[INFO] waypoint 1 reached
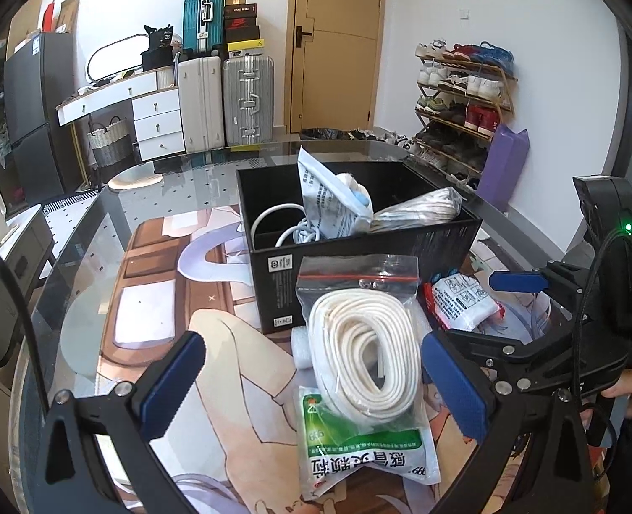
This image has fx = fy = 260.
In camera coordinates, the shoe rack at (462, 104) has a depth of 125 centimeters.
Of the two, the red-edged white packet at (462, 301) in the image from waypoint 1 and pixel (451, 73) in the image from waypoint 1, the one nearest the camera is the red-edged white packet at (462, 301) in the image from waypoint 1.
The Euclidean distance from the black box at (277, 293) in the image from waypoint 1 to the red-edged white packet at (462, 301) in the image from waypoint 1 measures 14 centimeters.
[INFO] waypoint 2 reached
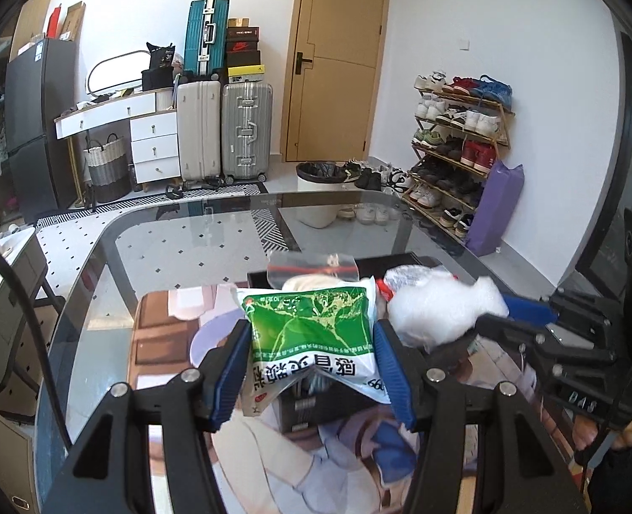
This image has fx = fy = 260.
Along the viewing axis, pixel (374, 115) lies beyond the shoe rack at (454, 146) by 92 centimeters.
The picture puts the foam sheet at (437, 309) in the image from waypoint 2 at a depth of 15 centimeters.
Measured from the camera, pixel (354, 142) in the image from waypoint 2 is 241 centimeters away.
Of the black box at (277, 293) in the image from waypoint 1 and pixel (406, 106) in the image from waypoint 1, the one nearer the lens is the black box at (277, 293) in the image from waypoint 1.
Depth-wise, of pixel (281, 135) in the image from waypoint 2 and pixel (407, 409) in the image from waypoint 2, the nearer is pixel (407, 409) in the image from waypoint 2.
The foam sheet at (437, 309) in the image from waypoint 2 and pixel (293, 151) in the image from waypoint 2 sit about 237 centimeters from each other.
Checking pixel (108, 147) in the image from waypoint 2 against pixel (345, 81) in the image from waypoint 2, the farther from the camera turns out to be pixel (345, 81) in the image from waypoint 2.
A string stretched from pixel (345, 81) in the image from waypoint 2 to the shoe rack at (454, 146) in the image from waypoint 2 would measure 126 centimeters.
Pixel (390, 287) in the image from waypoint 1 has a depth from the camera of 15 centimeters.
